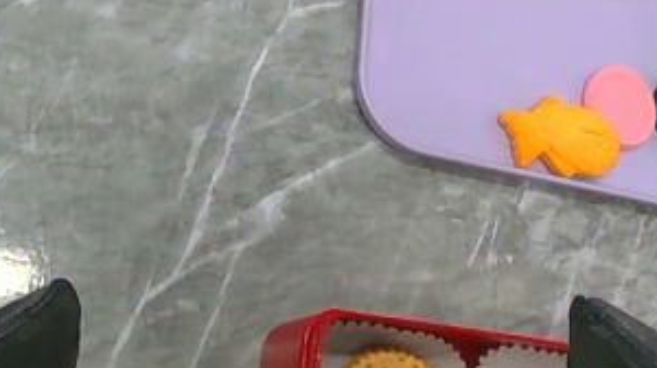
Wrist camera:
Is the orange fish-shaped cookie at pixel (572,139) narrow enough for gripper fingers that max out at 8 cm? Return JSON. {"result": true}
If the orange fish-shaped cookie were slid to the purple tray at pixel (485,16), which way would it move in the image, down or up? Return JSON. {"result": "up"}
